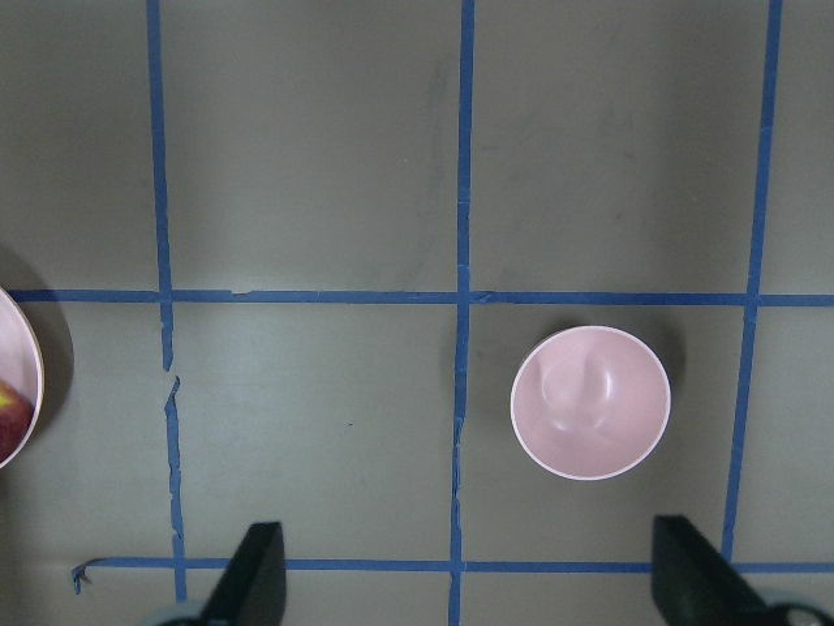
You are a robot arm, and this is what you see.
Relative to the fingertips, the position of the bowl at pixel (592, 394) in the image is higher.
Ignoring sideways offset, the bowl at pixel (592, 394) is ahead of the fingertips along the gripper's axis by 34.3 cm.
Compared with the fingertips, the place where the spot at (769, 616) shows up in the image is lower.
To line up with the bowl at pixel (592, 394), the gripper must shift right.
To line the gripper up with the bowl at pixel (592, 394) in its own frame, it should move 12.9 cm right and 4.4 cm down.
